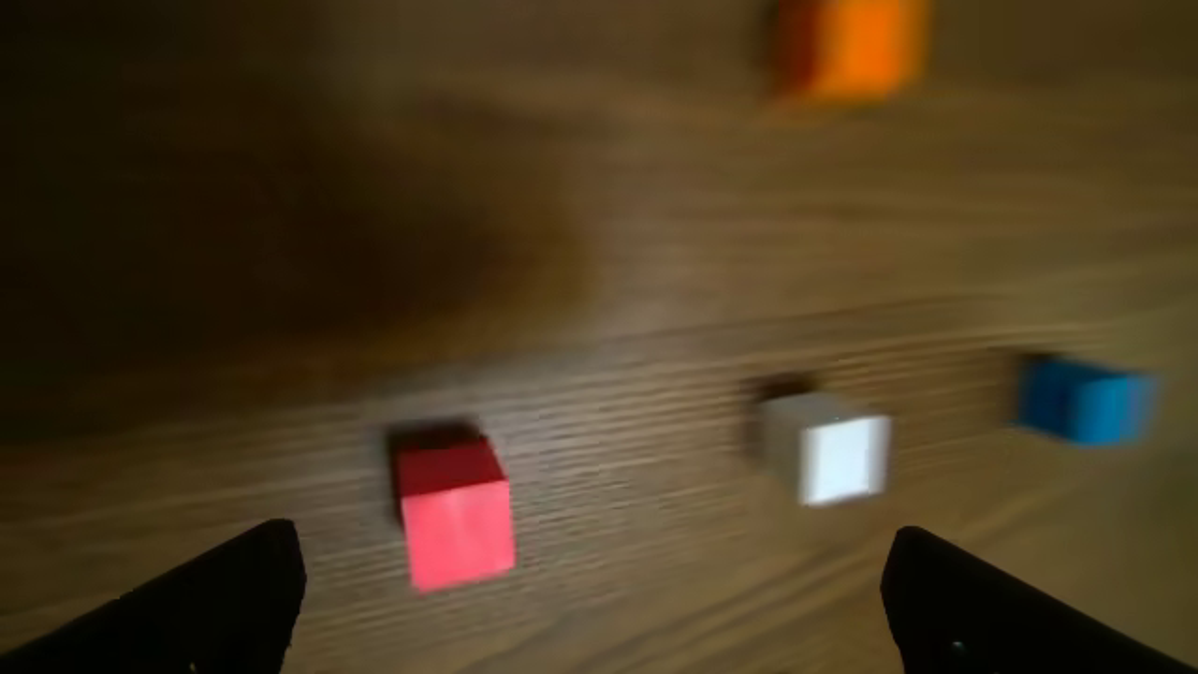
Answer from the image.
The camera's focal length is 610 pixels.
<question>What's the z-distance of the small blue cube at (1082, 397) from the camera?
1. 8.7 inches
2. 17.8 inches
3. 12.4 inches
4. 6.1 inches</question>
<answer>1</answer>
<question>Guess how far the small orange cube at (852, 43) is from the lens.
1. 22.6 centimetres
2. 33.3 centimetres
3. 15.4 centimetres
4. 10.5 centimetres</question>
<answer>3</answer>
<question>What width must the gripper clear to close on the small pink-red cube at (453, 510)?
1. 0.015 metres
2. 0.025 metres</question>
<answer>2</answer>
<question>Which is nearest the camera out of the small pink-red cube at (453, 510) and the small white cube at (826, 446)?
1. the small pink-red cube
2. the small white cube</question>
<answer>1</answer>
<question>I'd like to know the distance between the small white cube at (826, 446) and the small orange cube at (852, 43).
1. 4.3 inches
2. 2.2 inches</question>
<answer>1</answer>
